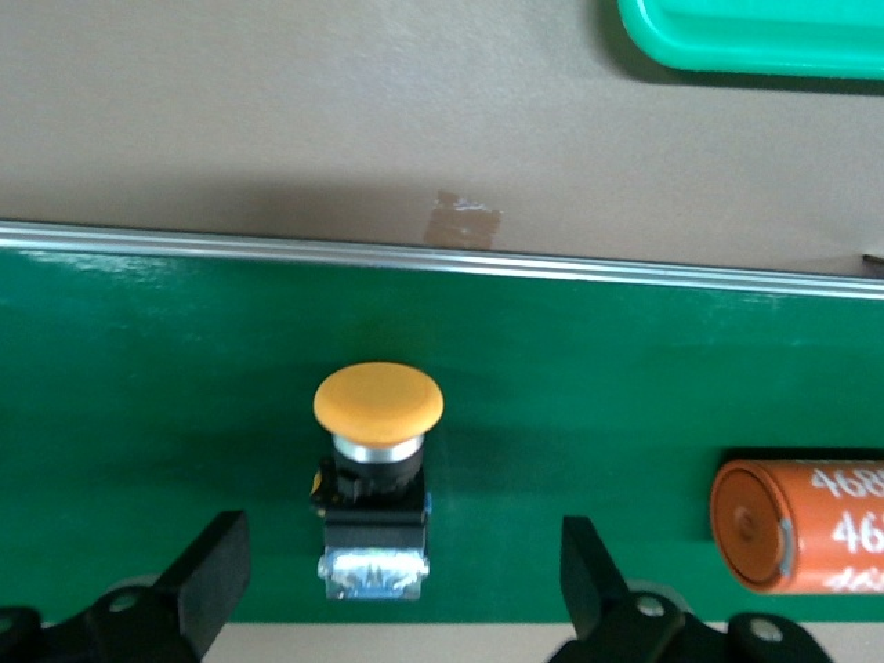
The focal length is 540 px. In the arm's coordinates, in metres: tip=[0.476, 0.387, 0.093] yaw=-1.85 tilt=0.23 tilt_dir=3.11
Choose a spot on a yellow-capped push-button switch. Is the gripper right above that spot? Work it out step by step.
Yellow-capped push-button switch: pixel (376, 404)
Spot straight below the gripper: (410, 528)
Gap right in the image: about -0.009 m
Gap up in the image: about 0.038 m
Image right, in the arm's axes = (cos(yaw), sin(yaw)) = (cos(-1.85), sin(-1.85)) = (-0.276, -0.961)
Image up, in the arm's axes = (-sin(yaw), cos(yaw)) = (0.961, -0.276)
Move = gap right * image right + gap up * image up = -0.009 * (-0.276, -0.961) + 0.038 * (0.961, -0.276) = (0.039, -0.002) m
Target = tip + move = (0.476, 0.387) + (0.039, -0.002) = (0.515, 0.385) m
Distance to move = sqrt(0.039^2 + (-0.002)^2) = 0.039 m
Lined up (within 0.02 m)? 0.039 >= 0.02, so no
